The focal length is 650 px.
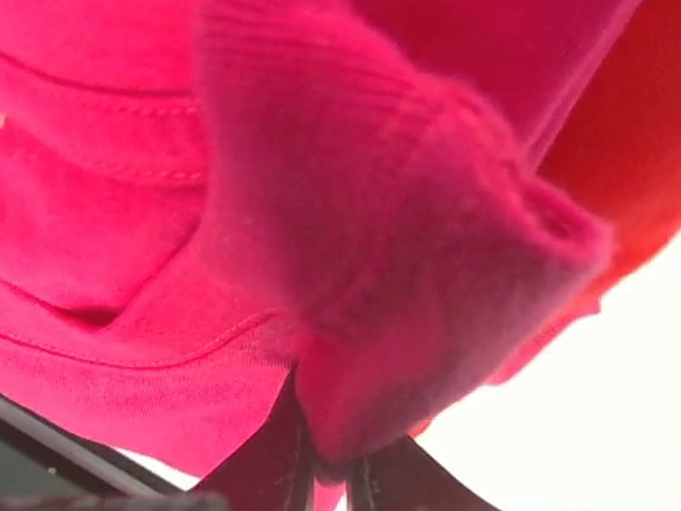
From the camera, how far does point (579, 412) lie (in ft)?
0.721

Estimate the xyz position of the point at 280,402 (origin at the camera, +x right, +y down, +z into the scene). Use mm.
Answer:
(-12, 28, 120)

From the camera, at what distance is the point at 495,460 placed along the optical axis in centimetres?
23.6

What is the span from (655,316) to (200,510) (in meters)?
0.195

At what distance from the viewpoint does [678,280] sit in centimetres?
19.3

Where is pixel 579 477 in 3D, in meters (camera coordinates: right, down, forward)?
(0.086, 0.080, 0.230)

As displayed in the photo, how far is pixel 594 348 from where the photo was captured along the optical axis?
209 millimetres

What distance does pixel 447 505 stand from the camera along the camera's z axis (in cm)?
7.6

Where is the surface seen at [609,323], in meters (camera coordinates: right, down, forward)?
(0.084, 0.022, 0.205)

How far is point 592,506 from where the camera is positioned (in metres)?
0.234

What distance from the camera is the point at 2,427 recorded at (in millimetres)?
314

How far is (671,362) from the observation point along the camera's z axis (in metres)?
0.204

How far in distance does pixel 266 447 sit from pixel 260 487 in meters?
0.015

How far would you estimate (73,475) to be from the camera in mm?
310
